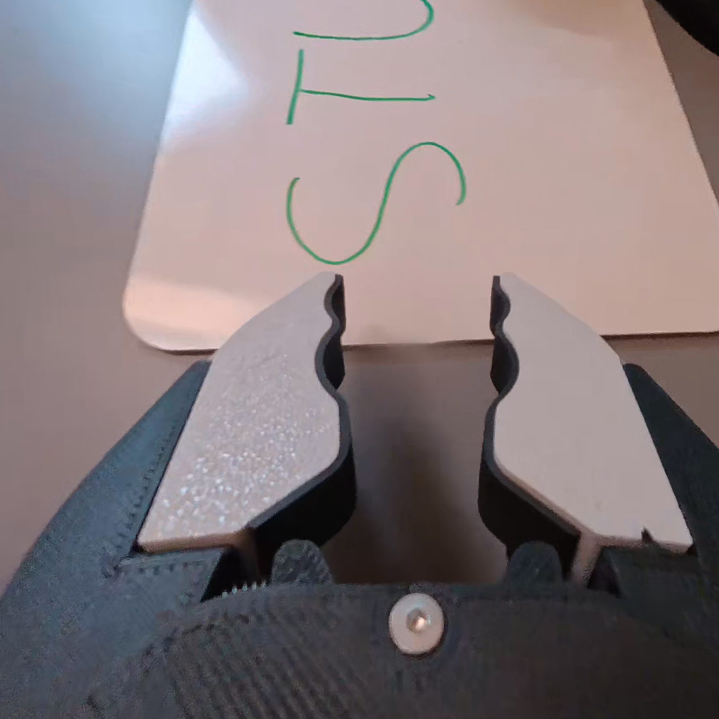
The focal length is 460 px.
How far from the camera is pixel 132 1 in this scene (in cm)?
22.2

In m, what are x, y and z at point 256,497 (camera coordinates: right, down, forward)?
(-0.014, 0.019, 0.072)

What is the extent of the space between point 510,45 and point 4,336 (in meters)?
0.241

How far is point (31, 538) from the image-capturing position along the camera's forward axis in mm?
154

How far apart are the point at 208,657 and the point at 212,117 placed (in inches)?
7.99

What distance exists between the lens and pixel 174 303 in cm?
17.2

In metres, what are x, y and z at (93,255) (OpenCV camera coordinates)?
(-0.095, -0.041, 0.181)

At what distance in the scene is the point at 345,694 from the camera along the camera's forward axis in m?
0.049

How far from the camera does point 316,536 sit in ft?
0.260

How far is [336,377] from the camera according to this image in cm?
11.1

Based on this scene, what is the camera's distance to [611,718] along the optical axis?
4.5 cm

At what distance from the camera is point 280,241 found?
0.177m

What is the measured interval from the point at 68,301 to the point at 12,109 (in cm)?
10.0

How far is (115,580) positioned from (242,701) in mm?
25

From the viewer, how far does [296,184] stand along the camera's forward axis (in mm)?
184

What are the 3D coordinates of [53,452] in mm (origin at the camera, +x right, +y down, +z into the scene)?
(-92, 26, 160)
